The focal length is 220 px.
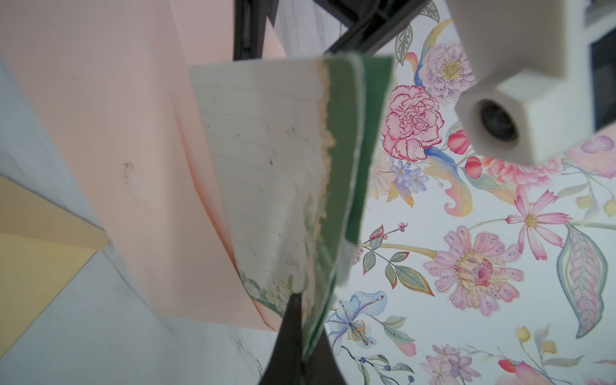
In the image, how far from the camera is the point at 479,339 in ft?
1.35

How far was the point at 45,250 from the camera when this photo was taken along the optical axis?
14.1 cm

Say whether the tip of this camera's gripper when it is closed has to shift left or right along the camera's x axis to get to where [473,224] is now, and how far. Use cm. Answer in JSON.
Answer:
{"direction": "right", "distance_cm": 33.2}

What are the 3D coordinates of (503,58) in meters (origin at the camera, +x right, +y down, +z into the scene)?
(0.082, -0.048, 0.087)

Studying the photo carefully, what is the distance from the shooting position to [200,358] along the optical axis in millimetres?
245

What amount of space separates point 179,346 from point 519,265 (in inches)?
21.14

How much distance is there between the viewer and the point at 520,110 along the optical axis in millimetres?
77

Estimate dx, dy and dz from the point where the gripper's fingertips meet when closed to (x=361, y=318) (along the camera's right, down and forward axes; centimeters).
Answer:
(14.9, 25.7, 43.5)

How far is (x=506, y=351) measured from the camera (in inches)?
15.41

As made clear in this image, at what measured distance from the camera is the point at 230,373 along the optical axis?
286mm

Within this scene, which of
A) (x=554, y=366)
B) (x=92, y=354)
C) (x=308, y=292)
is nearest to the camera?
(x=308, y=292)

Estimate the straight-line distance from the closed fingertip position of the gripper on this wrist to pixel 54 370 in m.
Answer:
0.19

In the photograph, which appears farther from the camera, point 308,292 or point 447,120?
point 447,120

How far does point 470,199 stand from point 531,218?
0.288 ft

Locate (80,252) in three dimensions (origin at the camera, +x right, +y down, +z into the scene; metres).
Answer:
(-0.160, 0.046, 0.156)

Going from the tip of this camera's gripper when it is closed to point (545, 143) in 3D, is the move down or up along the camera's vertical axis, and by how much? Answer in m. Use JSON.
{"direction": "up", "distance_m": 0.064}

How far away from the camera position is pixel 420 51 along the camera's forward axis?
46.1 centimetres

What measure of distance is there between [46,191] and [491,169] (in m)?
0.58

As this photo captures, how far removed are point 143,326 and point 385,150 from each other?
1.623ft

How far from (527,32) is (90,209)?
260 millimetres

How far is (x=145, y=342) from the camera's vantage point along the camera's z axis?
19.6 cm

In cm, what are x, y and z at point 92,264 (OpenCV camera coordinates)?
(-15.7, 5.7, 16.2)

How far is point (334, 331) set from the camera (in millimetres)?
567

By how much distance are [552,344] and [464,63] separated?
1.589 ft

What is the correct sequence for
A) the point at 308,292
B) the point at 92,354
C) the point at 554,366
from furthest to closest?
the point at 554,366, the point at 92,354, the point at 308,292

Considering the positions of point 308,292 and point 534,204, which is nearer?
point 308,292
